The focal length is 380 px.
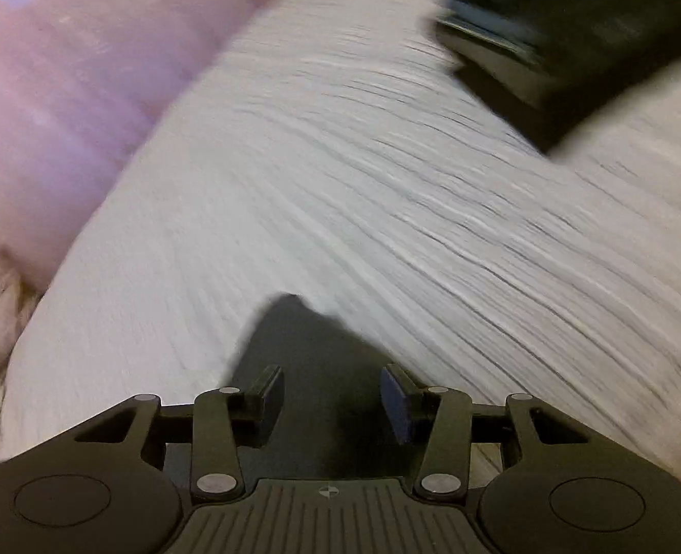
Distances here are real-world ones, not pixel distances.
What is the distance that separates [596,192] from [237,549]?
326 mm

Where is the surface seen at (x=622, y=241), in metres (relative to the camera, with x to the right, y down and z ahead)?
(0.213, -0.027, 0.225)

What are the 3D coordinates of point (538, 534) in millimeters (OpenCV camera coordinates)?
(32, 39, 42)

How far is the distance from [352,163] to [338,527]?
1.351 ft

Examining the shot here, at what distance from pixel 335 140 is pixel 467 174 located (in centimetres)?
19.5

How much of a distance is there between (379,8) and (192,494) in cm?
73.5

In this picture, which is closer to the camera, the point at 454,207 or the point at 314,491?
the point at 314,491

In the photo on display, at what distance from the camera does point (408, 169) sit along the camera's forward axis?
1.231 ft

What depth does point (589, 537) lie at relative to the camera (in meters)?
0.038

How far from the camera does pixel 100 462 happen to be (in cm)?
5.4

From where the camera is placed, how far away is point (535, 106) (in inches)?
11.62

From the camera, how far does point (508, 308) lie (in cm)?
26.3

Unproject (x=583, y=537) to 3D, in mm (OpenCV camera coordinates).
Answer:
(38, 40, 38)

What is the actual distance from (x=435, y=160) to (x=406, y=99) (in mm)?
115

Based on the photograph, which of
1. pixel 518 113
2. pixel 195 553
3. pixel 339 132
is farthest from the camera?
pixel 339 132

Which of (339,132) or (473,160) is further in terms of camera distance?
(339,132)

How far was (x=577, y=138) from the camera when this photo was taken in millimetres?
277

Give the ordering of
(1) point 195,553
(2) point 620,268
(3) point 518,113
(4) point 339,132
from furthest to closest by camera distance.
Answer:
(4) point 339,132 → (3) point 518,113 → (2) point 620,268 → (1) point 195,553

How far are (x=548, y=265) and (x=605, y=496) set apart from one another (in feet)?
0.798

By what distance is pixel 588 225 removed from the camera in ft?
0.814

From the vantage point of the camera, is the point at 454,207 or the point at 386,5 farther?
the point at 386,5

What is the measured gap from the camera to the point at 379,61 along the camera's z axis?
48.4cm

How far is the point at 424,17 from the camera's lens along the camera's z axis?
1.537 feet
